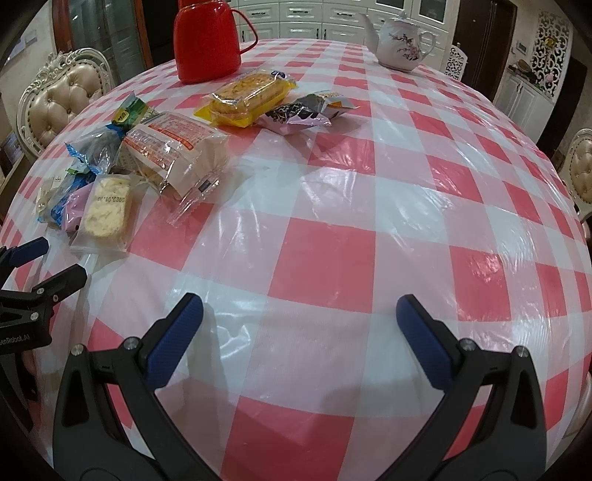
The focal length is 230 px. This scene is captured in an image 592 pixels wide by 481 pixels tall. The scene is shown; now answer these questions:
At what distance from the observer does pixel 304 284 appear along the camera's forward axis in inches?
4.65

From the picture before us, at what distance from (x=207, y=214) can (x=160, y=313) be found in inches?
2.83

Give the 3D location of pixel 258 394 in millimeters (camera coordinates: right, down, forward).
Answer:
(-19, 75, 85)

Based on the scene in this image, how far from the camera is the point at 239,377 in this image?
90mm

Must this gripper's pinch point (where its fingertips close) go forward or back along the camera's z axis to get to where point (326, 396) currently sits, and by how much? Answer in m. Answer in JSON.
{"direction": "back", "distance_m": 0.045}

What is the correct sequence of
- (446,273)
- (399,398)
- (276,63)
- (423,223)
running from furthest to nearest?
(276,63)
(423,223)
(446,273)
(399,398)

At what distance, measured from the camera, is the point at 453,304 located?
4.21 inches

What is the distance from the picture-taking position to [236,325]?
0.10m

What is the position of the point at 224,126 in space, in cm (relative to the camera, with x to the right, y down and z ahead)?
(-7.8, -11.2, 21.3)

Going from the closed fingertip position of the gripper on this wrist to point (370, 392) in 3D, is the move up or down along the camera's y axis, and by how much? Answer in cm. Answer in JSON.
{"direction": "down", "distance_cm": 4.0}

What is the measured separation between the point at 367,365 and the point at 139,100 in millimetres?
301

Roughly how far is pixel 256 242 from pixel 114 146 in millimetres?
183

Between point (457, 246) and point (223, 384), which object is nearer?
point (223, 384)

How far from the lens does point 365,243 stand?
132mm

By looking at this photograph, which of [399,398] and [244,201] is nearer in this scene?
[399,398]

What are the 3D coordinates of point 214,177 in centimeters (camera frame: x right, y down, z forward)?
(-5.7, -3.7, 14.5)

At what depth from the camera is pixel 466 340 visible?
62mm

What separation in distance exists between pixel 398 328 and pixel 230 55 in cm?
47.1

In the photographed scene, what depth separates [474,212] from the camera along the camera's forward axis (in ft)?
0.48

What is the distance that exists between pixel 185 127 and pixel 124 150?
67mm

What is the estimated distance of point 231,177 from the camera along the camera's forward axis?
166mm

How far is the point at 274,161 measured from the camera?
0.580 feet

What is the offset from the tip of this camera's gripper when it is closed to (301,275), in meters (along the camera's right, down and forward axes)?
(0.001, -0.013, -0.008)

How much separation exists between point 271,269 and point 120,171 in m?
0.18

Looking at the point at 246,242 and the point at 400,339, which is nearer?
the point at 400,339

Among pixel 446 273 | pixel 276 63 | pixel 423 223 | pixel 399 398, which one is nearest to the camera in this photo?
pixel 399 398

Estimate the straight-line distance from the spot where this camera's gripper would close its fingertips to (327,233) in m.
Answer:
0.04
